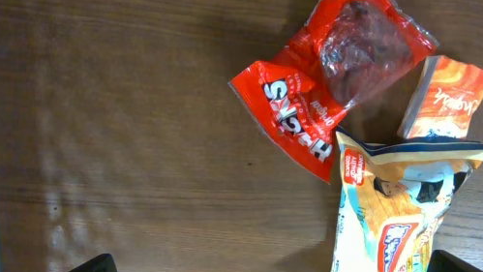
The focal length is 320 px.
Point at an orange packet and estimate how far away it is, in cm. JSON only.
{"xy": [453, 84], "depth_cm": 25.6}
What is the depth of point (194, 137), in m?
0.289
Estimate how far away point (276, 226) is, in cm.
30.8
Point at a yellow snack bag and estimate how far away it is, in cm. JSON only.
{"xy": [404, 178], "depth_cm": 24.6}
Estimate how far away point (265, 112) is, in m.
0.239
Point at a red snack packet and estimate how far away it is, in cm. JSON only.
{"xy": [358, 45], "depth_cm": 24.2}
